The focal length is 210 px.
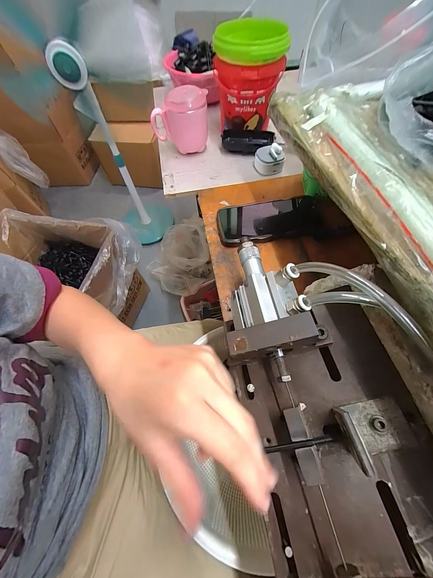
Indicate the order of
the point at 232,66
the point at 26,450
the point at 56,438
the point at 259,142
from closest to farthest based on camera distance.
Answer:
the point at 26,450
the point at 56,438
the point at 232,66
the point at 259,142

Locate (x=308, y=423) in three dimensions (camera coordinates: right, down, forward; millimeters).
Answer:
(84, 122, 193)

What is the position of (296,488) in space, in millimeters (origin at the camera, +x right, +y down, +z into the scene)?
(68, 168, 179)

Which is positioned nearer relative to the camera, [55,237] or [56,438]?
[56,438]

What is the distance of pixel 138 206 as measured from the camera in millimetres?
1217

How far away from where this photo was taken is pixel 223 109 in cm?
44.8

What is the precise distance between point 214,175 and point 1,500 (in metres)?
0.495

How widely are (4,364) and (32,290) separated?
72 mm

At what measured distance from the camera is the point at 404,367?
0.198m

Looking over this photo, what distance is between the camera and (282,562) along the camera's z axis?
16.8 centimetres

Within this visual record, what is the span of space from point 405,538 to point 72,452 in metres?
0.319

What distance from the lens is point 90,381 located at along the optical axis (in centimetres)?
32.9

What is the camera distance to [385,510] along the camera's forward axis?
158mm

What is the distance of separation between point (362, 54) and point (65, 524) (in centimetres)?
68.5

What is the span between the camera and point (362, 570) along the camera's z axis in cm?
15.0

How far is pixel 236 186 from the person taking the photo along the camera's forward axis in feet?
1.345

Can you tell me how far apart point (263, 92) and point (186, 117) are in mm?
152

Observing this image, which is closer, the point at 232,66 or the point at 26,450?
the point at 26,450

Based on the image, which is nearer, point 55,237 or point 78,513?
point 78,513

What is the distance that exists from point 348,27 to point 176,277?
91.2 centimetres

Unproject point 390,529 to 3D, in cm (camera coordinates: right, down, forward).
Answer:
(12.6, 17.4, 15.4)

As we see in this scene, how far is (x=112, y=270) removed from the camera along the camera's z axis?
0.679 m

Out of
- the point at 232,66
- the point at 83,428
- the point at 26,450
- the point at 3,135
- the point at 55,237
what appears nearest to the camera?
the point at 26,450
